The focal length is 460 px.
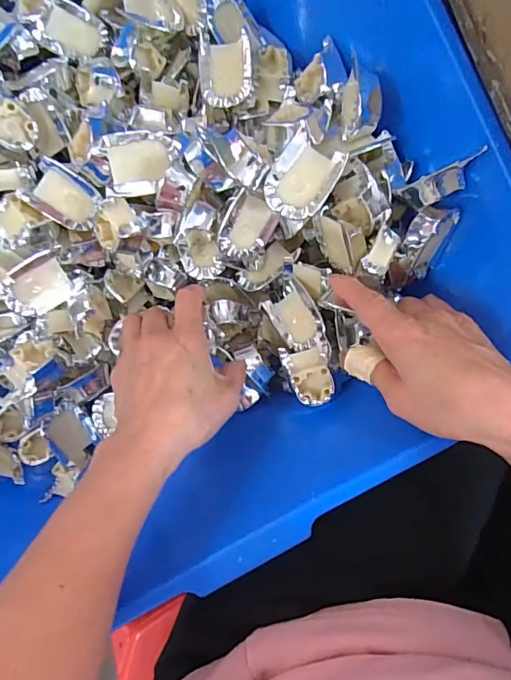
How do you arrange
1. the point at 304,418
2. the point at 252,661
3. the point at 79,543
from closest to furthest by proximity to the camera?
the point at 79,543
the point at 252,661
the point at 304,418

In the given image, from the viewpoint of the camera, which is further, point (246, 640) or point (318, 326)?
point (318, 326)

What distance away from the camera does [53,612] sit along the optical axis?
219mm

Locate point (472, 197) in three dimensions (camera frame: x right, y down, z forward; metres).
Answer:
(0.148, -0.097, 0.314)

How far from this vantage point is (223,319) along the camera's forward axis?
0.387m

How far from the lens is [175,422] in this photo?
282 mm

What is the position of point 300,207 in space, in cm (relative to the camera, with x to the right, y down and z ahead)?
(2.9, -8.7, 30.2)

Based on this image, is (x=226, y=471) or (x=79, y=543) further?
(x=226, y=471)

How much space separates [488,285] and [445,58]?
15.0 cm

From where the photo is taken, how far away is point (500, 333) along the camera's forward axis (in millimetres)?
306

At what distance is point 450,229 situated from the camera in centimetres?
33.1

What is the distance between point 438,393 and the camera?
252mm

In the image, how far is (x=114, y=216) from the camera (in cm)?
32.6

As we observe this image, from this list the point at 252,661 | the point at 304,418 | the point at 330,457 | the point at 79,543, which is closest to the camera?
the point at 79,543

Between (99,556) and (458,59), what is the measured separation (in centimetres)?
35.9

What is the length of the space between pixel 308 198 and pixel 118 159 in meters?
0.130

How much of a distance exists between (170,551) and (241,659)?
7.5cm

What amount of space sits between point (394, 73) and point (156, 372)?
0.266 m

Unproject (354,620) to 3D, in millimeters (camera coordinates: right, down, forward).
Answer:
(62, 175, 287)

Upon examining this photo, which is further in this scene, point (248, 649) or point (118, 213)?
point (118, 213)

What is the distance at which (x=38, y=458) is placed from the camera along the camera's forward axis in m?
0.410

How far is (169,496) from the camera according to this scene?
1.122ft

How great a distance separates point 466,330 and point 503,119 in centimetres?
14.2
